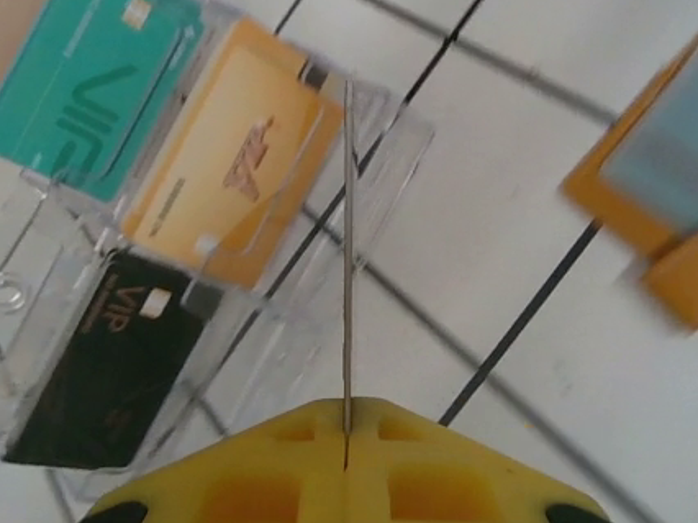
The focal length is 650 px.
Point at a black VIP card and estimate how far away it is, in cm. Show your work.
Pixel: (138, 330)
Edges: (65, 466), (168, 267)
Span in the image = sqrt((168 - 65)^2 + (466 - 267)^2) = 224 px
Physical span ≈ 8.9 cm
Distance = focal length * physical span / span in the image = 650 * 8.9 / 224 = 25.8 cm
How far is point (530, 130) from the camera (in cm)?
24.8
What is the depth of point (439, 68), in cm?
28.1
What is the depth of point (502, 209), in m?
0.245
